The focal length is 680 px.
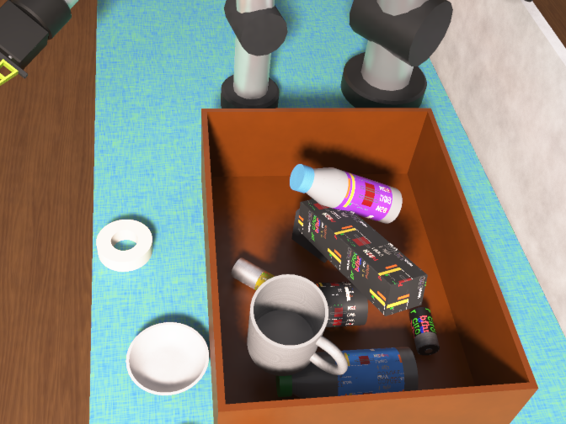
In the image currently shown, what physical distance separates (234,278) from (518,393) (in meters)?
0.346

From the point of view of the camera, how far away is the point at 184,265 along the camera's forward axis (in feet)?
2.748

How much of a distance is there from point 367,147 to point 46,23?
45.1 cm

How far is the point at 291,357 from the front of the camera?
0.644m

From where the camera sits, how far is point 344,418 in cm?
63.5

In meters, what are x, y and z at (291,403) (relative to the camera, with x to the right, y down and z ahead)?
(0.007, 0.170, 0.603)

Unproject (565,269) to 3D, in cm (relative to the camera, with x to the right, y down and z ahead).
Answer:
(43.6, 8.9, 104.1)

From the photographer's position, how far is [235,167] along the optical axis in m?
0.927

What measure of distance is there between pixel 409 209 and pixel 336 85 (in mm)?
275

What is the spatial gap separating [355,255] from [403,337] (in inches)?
5.99

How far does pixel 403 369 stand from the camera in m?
0.704

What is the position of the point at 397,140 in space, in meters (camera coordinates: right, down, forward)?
(0.155, -0.098, 0.921)

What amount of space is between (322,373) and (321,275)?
0.173 metres

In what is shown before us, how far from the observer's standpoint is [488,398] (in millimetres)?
639

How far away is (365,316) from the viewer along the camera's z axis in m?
0.769

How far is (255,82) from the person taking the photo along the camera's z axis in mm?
978

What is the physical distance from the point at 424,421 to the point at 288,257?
27.6 centimetres

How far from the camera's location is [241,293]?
815 mm

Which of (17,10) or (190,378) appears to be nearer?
(190,378)
